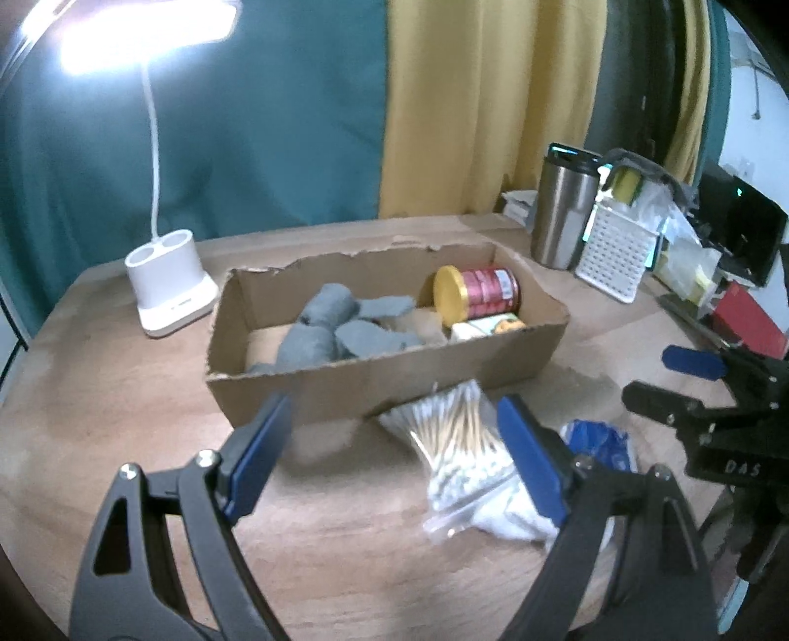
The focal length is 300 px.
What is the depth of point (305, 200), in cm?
44.3
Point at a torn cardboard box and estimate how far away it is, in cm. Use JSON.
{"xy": [395, 380], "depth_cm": 18.1}
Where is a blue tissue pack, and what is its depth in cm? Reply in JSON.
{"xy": [599, 444], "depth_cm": 17.0}
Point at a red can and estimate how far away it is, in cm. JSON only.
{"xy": [479, 299], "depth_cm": 24.7}
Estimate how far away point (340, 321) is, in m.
0.225
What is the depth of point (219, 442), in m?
0.181
